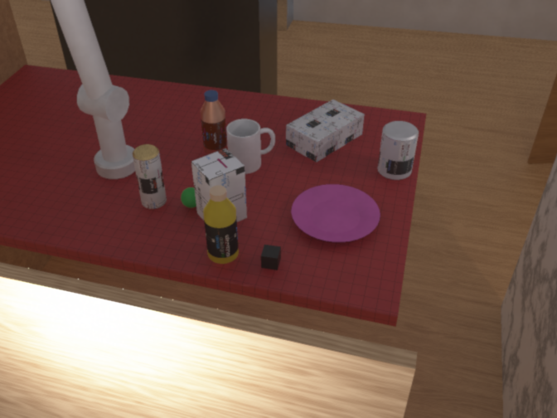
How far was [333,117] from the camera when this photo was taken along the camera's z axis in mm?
1416

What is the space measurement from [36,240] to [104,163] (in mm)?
234

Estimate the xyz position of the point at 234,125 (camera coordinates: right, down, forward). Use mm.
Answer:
(-99, -186, 1337)

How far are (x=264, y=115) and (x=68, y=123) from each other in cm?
50.2

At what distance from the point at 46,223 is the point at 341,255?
0.61 metres

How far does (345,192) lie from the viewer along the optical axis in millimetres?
1276

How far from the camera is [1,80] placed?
1.67 m

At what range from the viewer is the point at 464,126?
2.69 meters

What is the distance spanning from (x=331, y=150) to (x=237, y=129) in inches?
8.82

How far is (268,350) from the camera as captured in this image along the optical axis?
613 mm

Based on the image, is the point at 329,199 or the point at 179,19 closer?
the point at 329,199

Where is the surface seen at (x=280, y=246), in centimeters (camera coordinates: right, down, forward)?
(0.4, 7.0, 112.4)

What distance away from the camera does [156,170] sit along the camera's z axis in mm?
1193

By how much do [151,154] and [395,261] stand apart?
1.690ft

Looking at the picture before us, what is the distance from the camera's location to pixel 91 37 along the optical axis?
1.13 meters

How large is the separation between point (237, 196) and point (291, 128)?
11.12 inches

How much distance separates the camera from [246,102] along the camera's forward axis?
158.2 cm

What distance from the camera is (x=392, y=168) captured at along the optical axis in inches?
51.40

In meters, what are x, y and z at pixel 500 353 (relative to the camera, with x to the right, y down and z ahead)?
(0.643, 0.420, 1.778)
